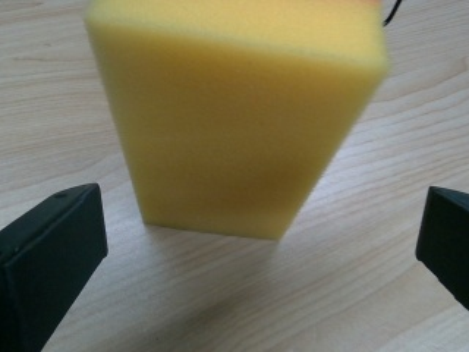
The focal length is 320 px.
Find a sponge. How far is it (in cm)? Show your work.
Position in the image: (241, 116)
Edge pixels: (115, 120), (355, 120)
Apparent size = 355 - 115 = 240 px
Real size ≈ 6.9 cm
Depth = focal length · real size / apparent size = 320 · 6.9 / 240 = 9.2 cm
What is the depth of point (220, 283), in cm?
14.8
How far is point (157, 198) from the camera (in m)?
0.134
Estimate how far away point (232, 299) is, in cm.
14.5
